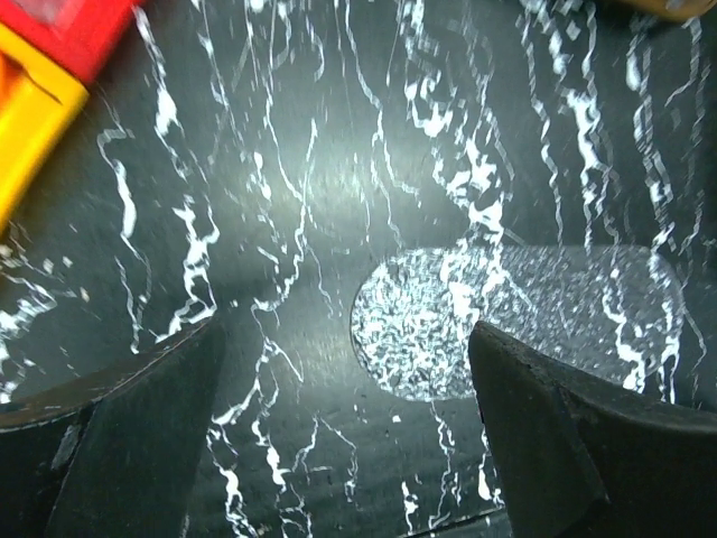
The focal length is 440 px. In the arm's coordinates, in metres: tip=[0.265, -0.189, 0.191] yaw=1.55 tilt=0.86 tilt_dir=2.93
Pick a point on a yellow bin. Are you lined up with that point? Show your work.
Yellow bin: pixel (43, 98)
Where the gripper would land, going straight down: (296, 290)
Error right in the picture: about -0.146 m
Error up in the picture: about 0.113 m
Picture right, in the arm's axes = (cos(yaw), sin(yaw)) = (cos(1.55), sin(1.55)) = (0.021, 1.000)
Picture up, in the arm's axes = (-sin(yaw), cos(yaw)) = (-1.000, 0.021)
Move = error right * picture right + error up * picture up = -0.146 * (0.021, 1.000) + 0.113 * (-1.000, 0.021) = (-0.116, -0.144) m
Target = tip + move = (0.265, -0.189) + (-0.116, -0.144) = (0.149, -0.333) m
Length of the move = sqrt((-0.116)^2 + (-0.144)^2) = 0.185 m
Lined up (within 0.02 m)? 0.185 >= 0.02, so no
